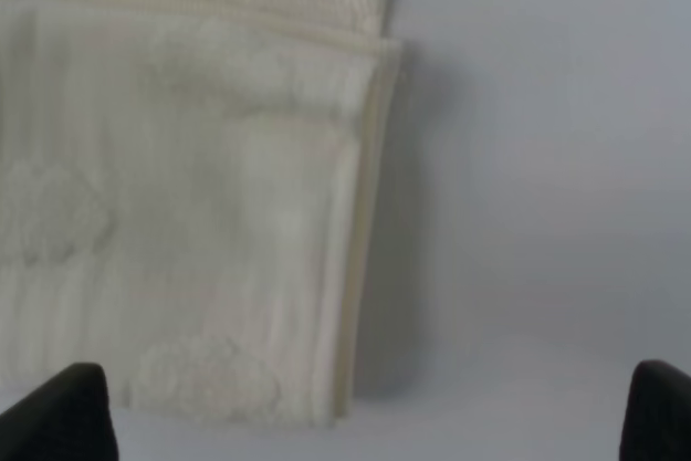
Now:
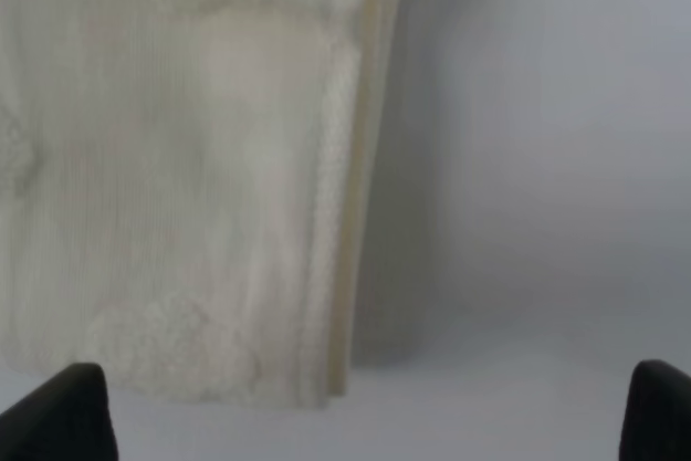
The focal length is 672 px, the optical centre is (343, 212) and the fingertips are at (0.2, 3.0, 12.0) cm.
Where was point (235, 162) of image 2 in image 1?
[262, 226]
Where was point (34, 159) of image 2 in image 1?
[108, 224]
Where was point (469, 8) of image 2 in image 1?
[445, 108]
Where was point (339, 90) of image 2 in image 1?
[344, 171]
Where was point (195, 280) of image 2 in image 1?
[229, 318]
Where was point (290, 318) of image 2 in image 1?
[304, 349]
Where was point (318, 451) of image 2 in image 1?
out of view
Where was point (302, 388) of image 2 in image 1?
[314, 406]
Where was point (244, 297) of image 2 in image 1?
[268, 334]
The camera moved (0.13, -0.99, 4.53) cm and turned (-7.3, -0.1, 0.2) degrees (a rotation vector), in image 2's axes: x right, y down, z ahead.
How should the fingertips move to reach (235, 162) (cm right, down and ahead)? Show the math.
Match in image 1: (262, 226)
Lens distortion: small
With the camera's turn undone = (262, 226) rotated by (7.3, 0.1, -0.2) degrees = (263, 140)
Shift in x = 263 - 235 = 28 px
Pixels from centre = 263 - 343 = -80 px
Depth = (focal length * move right - pixels from centre * move ahead) / shift = (672 * 0.13 - (-80) * 4.53) / 28 = (87.36 - (-362.4)) / 28 = 449.76 / 28 = 16.1 cm
Right of the camera = (x - centre x) * depth / focal length = (235 - 343) * 16.1 / 672 = -2.6 cm
Down from the camera = (y - centre y) * depth / focal length = (162 - 212) * 16.1 / 672 = -1.2 cm
From the fingertips = (right, down, depth) - fingertips = (-2.6, -1.2, 16.1) - (0.2, 3.0, 12.0) = (-2.8, -4.2, 4.1) cm
Between the fingers? no
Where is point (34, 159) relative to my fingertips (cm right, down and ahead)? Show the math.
Match in image 1: (108, 224)
Lens distortion: small
With the camera's turn undone = (108, 224) rotated by (7.3, 0.1, -0.2) degrees = (108, 139)
Shift in x = 108 - 34 = 74 px
Pixels from centre = 108 - 343 = -235 px
Depth = (focal length * move right - pixels from centre * move ahead) / shift = (672 * 0.13 - (-235) * 4.53) / 74 = (87.36 - (-1064.55)) / 74 = 1151.91 / 74 = 15.6 cm
Right of the camera = (x - centre x) * depth / focal length = (34 - 343) * 15.6 / 672 = -7.2 cm
Down from the camera = (y - centre y) * depth / focal length = (159 - 212) * 15.6 / 672 = -1.2 cm
From the fingertips = (right, down, depth) - fingertips = (-7.2, -1.2, 15.6) - (0.2, 3.0, 12.0) = (-7.4, -4.2, 3.6) cm
Between the fingers? no
